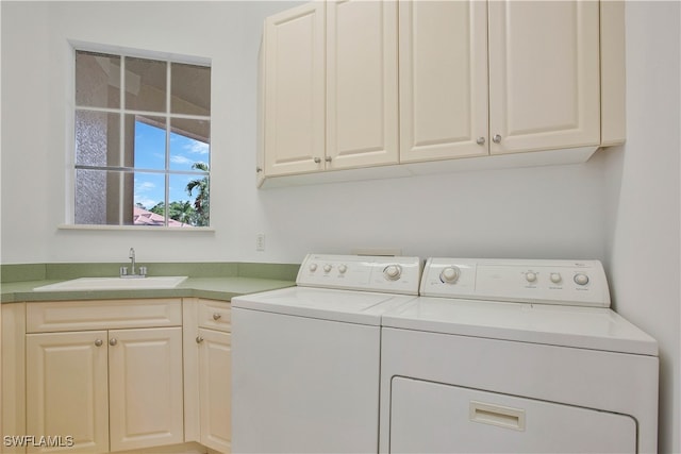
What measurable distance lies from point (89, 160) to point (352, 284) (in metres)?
2.01

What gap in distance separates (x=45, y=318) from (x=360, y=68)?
1874 millimetres

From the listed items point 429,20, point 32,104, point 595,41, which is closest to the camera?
point 595,41

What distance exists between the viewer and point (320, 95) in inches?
64.8

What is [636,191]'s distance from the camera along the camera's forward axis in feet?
3.39

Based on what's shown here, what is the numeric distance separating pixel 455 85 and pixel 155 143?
6.69 ft

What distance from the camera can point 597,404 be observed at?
823 millimetres

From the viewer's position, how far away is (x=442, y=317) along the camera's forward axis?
105cm

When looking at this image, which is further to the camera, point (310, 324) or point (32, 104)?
point (32, 104)

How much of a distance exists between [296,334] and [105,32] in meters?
2.40

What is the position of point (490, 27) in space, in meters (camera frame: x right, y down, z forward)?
(0.59, -0.79, 1.31)

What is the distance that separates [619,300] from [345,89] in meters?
1.40

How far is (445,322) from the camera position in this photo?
3.24ft

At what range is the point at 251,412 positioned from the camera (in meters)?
1.29

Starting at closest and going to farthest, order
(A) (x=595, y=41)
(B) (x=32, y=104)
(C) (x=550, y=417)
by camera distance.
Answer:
1. (C) (x=550, y=417)
2. (A) (x=595, y=41)
3. (B) (x=32, y=104)

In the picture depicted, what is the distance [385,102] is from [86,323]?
5.72 feet

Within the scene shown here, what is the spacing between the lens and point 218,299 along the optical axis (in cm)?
160

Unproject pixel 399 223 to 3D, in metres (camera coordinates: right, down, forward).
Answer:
(0.32, -0.02, 1.82)

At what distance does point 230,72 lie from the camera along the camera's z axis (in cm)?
231

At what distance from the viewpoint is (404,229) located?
1.81 m

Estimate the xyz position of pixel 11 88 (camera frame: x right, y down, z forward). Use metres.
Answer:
(-1.97, -0.83, 1.99)

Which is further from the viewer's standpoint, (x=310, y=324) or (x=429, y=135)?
(x=429, y=135)

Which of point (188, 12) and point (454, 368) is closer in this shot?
point (454, 368)
